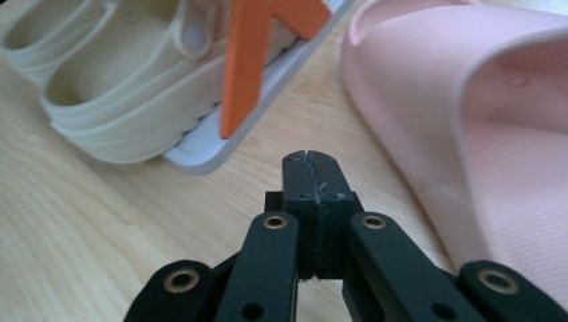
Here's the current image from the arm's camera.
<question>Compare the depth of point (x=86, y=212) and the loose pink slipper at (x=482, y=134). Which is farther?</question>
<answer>Point (x=86, y=212).</answer>
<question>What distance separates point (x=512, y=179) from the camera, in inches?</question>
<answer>6.2 in.</answer>
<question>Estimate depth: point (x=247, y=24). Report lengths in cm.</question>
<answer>16.7 cm.</answer>
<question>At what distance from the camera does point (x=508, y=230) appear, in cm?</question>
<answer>14.5 cm.</answer>
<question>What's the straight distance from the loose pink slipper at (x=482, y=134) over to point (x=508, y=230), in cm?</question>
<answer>5.7 cm.</answer>
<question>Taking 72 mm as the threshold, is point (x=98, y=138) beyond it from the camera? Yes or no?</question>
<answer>Yes.</answer>
